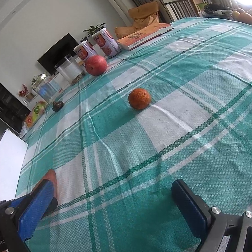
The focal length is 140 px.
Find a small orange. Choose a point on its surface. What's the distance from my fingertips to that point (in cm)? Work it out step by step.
Where the fingertips would meet: pixel (113, 178), depth ≈ 12.9 cm
Small orange: pixel (139, 99), depth ≈ 18.2 cm
Forward = object depth - fingertip depth = 18.2 - 12.9 = 5.3 cm
Right of the fingertips ≈ 3.6 cm
Down from the fingertips ≈ -9.2 cm
Distance = sqrt(forward^2 + right^2 + down^2) = sqrt(5.3^2 + 3.6^2 + (-9.2)^2) = 11.2 cm
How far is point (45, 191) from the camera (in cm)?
9.6
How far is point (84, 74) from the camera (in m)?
0.512
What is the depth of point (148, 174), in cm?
13.0
